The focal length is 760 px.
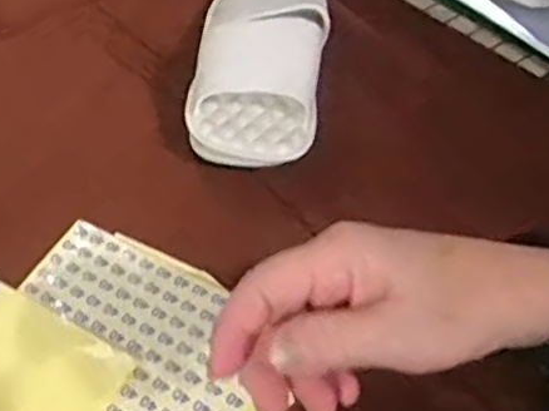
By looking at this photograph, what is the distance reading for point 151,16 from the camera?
0.80 m

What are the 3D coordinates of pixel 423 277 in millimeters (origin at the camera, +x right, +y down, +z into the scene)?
(56, 27, 321)

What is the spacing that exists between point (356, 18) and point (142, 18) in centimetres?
22.5

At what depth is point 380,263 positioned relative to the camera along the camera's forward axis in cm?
31.9

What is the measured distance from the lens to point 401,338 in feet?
1.04

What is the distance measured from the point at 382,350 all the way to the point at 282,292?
0.142ft

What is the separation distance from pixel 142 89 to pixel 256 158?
17.0 cm

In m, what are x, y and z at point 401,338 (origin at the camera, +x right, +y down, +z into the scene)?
(0.047, 0.051, 0.317)

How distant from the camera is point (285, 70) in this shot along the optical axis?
57.3 centimetres

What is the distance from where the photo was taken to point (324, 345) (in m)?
0.32

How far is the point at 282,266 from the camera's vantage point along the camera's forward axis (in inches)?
12.63

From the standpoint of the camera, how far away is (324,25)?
0.63 meters

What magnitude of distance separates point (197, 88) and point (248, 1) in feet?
0.49

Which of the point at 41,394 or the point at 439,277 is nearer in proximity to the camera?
the point at 439,277

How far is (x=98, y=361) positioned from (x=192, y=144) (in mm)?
185

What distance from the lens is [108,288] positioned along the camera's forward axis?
503 millimetres

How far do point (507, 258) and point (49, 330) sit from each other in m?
0.28

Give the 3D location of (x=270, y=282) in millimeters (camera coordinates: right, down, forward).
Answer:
(-3, 31, 321)

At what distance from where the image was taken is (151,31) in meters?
0.79
